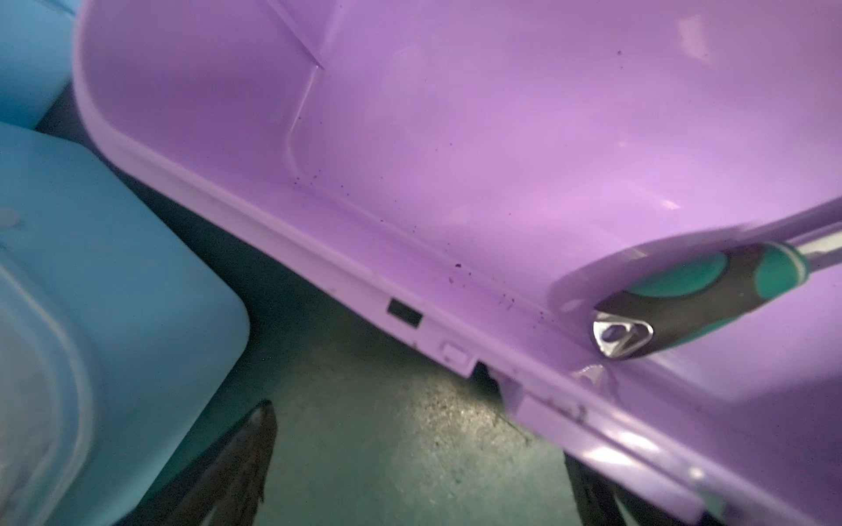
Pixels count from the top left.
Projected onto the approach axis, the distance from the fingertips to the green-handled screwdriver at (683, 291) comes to 0.02 meters.
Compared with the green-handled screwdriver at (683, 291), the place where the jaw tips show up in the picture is lower.
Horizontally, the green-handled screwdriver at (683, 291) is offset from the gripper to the right.
